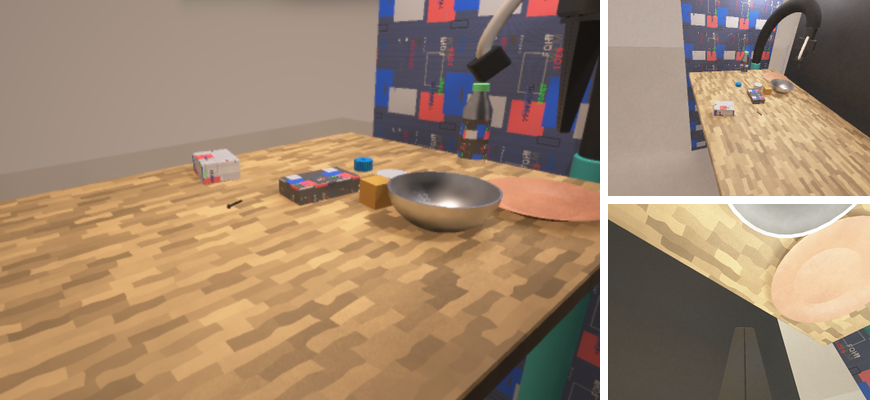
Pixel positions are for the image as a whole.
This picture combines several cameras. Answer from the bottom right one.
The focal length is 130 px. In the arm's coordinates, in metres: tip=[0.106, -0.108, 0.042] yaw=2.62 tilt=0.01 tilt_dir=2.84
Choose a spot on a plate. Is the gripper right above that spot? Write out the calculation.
Plate: at (825, 273)
Spot straight below the gripper: (742, 257)
Error right in the image ~ 0.134 m
Error up in the image ~ -0.027 m
Image right, in the arm's axes = (cos(yaw), sin(yaw)) = (cos(2.62), sin(2.62)) = (-0.867, 0.498)
Image up, in the arm's axes = (-sin(yaw), cos(yaw)) = (-0.498, -0.867)
Move = error right * image right + error up * image up = 0.134 * (-0.867, 0.498) + (-0.027) * (-0.498, -0.867) = (-0.103, 0.090) m
New position = tip + move = (0.106, -0.108) + (-0.103, 0.090) = (0.003, -0.018) m
Distance to move = sqrt((-0.103)**2 + 0.090**2) = 0.137 m
Lined up (within 0.02 m)? 0.137 >= 0.02, so no
